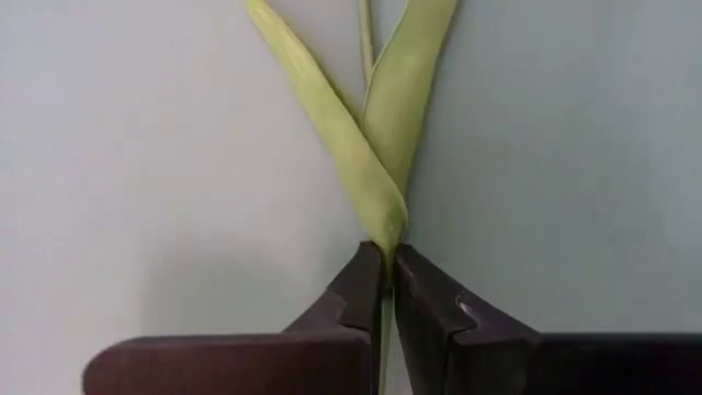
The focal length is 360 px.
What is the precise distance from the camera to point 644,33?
0.116 meters

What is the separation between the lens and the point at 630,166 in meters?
0.114

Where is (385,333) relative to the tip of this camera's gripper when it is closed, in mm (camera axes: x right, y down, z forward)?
(-1, 21, -3)

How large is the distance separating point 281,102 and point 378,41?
3.7 centimetres

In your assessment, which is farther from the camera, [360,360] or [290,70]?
[290,70]

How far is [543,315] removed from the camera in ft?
0.364

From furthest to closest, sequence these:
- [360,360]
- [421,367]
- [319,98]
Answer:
[319,98]
[421,367]
[360,360]

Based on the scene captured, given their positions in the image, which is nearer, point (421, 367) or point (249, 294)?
point (421, 367)

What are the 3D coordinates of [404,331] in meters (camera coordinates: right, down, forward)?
(0.012, 0.033, 0.088)

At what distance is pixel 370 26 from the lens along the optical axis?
0.112 meters

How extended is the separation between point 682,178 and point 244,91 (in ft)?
0.473

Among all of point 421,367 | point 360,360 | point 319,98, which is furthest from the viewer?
point 319,98

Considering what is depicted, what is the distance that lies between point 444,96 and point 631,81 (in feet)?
0.203

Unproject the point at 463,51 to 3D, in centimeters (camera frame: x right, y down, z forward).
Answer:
(3.5, -4.9, 11.5)

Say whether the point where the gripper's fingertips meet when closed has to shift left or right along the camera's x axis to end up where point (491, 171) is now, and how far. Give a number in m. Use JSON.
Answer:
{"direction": "right", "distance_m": 0.034}

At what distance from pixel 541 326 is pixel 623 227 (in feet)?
0.136

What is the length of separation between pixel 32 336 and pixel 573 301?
0.169 m

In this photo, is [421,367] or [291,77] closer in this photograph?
[421,367]

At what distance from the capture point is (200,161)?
4.43 inches

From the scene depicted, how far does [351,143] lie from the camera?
0.107 meters

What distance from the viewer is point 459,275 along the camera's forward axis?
0.365 feet

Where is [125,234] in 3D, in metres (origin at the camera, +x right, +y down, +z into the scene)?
(-0.072, 0.011, 0.111)

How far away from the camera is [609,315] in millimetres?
111

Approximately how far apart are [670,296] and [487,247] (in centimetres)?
6.0

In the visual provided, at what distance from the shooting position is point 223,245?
0.111m

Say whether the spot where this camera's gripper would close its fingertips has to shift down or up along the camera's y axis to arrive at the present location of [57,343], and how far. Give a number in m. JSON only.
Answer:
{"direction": "down", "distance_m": 0.025}

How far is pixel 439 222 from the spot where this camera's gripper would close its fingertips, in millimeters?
21
